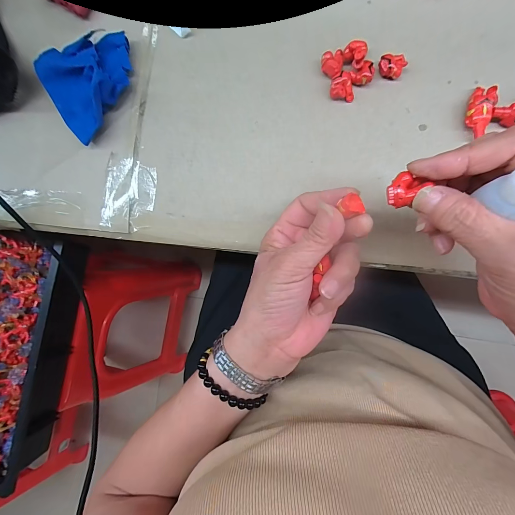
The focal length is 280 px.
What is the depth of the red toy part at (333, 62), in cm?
24.2
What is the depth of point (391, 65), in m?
0.229
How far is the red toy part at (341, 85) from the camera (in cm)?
24.0
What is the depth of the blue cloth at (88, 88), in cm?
26.9
